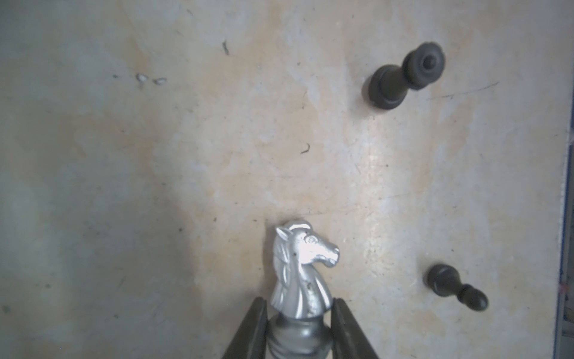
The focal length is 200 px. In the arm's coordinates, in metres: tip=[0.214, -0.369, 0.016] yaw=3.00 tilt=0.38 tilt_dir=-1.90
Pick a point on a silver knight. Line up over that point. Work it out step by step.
Silver knight: at (303, 264)
Where the gripper would land: (292, 300)
Gap right in the image ~ 0.004 m
Gap up in the image ~ 0.022 m
Image right, in the arm's axes = (cos(yaw), sin(yaw)) = (cos(3.00), sin(3.00)) = (-0.990, 0.141)
Image up, in the arm's axes = (-sin(yaw), cos(yaw)) = (-0.141, -0.990)
Move = gap right * image right + gap up * image up = 0.004 * (-0.990, 0.141) + 0.022 * (-0.141, -0.990) = (-0.007, -0.021) m
New position = tip + move = (0.214, -0.369) + (-0.007, -0.021) = (0.207, -0.390) m
Distance to move = sqrt((-0.007)**2 + (-0.021)**2) = 0.022 m
Already lined up (within 0.02 m)? 0.022 >= 0.02, so no
